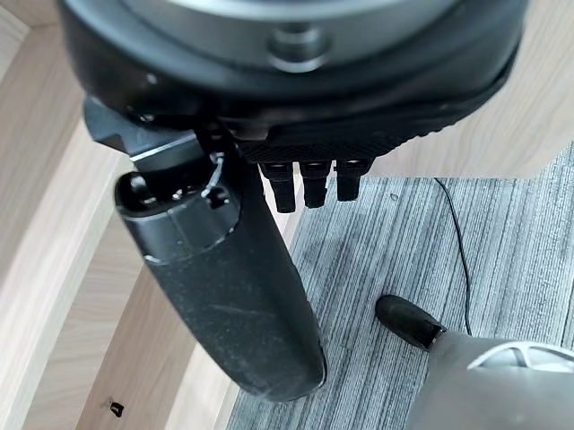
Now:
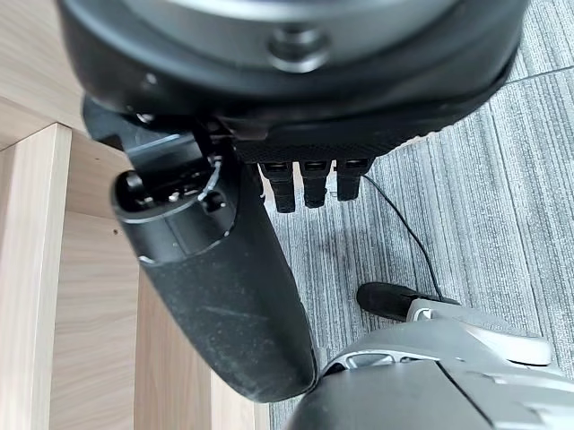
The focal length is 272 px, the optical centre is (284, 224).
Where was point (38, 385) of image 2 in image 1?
[80, 260]
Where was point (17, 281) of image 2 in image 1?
[94, 149]
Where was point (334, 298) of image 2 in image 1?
[351, 296]
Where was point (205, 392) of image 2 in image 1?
hidden
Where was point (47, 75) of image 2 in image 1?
out of view
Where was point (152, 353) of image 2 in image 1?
hidden
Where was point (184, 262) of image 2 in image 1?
on the gripper
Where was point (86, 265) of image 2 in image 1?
hidden
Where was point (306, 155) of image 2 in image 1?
on the gripper
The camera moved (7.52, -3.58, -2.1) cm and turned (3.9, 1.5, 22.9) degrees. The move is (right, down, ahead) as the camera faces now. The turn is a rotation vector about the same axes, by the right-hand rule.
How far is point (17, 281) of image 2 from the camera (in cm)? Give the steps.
Match in image 1: (94, 149)
Lens distortion: small
Corrected for the turn = (94, 149) rotated by (-3.9, -1.5, -22.9) degrees = (74, 249)
Disparity in x = 74 - 17 = 57 px
Pixels from centre = 74 - 284 = -210 px
Depth = (focal length * move right - pixels from centre * move ahead) / disparity = (272 * 7.52 - (-210) * (-2.1)) / 57 = (2045.44 - 441) / 57 = 1604.44 / 57 = 28.1 cm
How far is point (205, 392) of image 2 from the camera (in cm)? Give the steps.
Match in image 1: hidden, so can't triangulate
Depth ~ 58.4 cm
